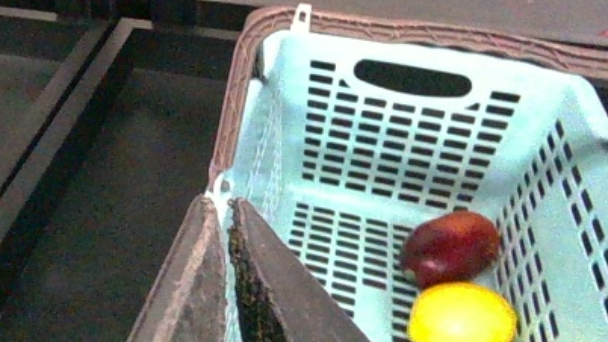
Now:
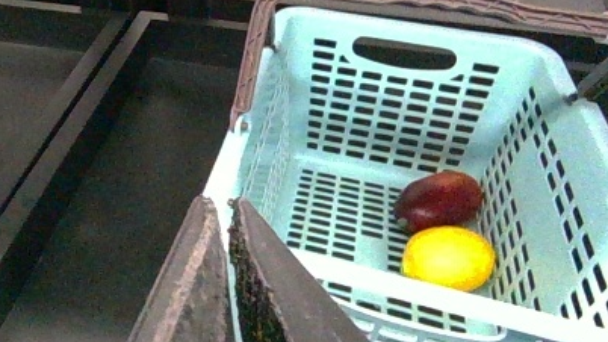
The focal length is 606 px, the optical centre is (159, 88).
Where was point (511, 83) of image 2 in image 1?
[535, 114]
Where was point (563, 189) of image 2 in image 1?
[602, 257]
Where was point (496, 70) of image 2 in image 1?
[517, 99]
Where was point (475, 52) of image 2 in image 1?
[493, 79]
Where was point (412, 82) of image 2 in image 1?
[420, 110]
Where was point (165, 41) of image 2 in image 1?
[149, 51]
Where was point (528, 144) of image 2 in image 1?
[556, 190]
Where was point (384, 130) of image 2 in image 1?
[389, 162]
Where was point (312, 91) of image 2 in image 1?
[308, 118]
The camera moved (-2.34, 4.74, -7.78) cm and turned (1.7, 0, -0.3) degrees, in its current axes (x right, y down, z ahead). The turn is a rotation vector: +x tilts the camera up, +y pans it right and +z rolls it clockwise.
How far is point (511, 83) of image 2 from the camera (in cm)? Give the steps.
In image 1: (535, 114)
Lens distortion: small
Without the rotation = (535, 114) rotated by (-1.7, 0, 0.3) degrees = (535, 134)
Shift in y = 134 - 83 = 51 px
Pixels from centre = 134 - 88 = 46 px
Depth = (focal length × move down - pixels from centre × move ahead) / shift = (606 × 4.74 - 46 × (-7.78)) / 51 = (2872.44 - (-357.88)) / 51 = 3230.32 / 51 = 63.3 cm
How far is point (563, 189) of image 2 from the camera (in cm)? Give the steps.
In image 1: (602, 257)
Lens distortion: small
Without the rotation = (602, 257) rotated by (-1.7, 0, 0.3) degrees = (605, 279)
Shift in y = 279 - 189 = 90 px
Pixels from centre = 279 - 88 = 191 px
Depth = (focal length × move down - pixels from centre × move ahead) / shift = (606 × 4.74 - 191 × (-7.78)) / 90 = (2872.44 - (-1485.98)) / 90 = 4358.42 / 90 = 48.4 cm
